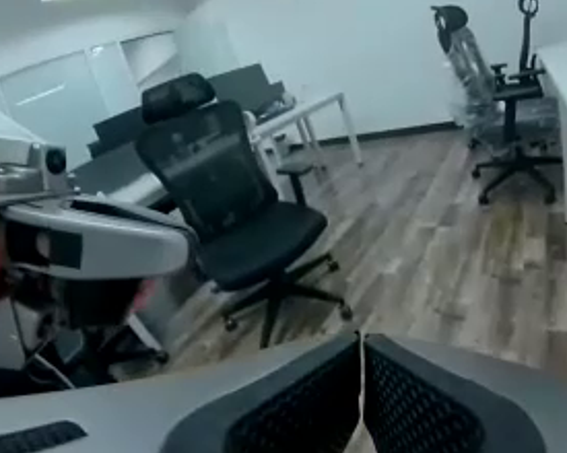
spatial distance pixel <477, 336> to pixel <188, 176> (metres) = 1.4
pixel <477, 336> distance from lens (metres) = 1.0
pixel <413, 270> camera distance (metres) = 1.4
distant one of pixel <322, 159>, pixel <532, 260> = pixel <322, 159>
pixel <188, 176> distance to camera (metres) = 1.4
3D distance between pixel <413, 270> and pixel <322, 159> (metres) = 2.3
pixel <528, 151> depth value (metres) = 1.5
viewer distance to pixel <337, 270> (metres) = 1.7
